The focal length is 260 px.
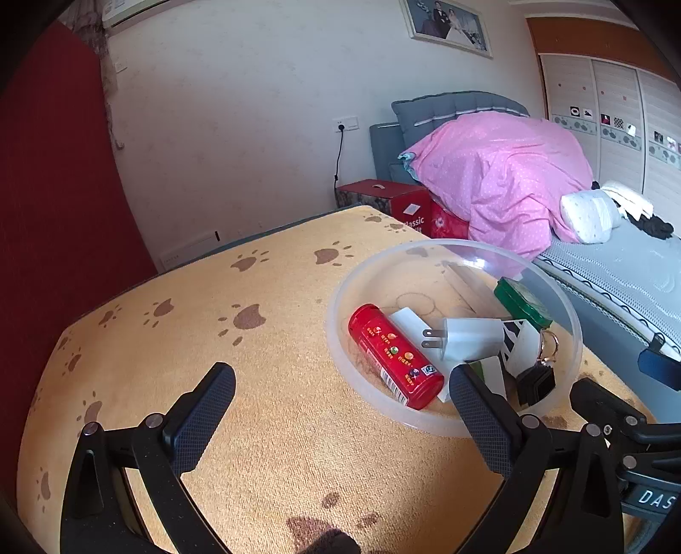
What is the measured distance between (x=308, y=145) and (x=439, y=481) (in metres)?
1.65

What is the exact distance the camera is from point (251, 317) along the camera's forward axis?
28.1 cm

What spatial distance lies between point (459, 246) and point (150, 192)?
5.181ft

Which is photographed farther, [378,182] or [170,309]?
[378,182]

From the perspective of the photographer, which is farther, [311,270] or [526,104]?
[526,104]

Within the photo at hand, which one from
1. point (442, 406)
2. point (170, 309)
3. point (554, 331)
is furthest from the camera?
point (170, 309)

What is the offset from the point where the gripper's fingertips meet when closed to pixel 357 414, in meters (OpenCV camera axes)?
(0.012, 0.055, 0.044)

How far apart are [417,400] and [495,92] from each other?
2913mm

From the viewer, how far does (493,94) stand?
1501 millimetres

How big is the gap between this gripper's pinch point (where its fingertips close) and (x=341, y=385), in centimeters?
7.9

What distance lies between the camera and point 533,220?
0.80 m

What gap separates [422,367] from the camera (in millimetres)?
157

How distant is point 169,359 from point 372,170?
5.574 ft

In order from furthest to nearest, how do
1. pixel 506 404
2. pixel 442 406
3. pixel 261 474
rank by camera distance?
pixel 442 406
pixel 261 474
pixel 506 404

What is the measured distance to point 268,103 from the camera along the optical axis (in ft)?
3.93

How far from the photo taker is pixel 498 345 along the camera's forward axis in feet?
0.51

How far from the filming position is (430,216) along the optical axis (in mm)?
1339

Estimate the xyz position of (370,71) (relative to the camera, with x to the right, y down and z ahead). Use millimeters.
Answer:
(195, -1443, 1293)

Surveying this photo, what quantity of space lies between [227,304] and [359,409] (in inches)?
8.49

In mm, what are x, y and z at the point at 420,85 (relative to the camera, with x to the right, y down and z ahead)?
(592, -1512, 1454)

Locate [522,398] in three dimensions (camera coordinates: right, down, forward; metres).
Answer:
(0.121, 0.073, 0.133)

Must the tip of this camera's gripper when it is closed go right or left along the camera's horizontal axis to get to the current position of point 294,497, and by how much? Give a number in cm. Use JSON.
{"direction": "left", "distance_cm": 2.9}

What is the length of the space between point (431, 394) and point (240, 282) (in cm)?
28.7

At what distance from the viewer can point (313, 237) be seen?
1.405 feet

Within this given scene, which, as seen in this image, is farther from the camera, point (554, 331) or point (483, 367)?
point (554, 331)

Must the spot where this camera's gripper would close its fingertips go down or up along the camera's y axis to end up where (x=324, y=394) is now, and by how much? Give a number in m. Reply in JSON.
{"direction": "down", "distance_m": 0.047}

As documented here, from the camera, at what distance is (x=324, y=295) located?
295 mm
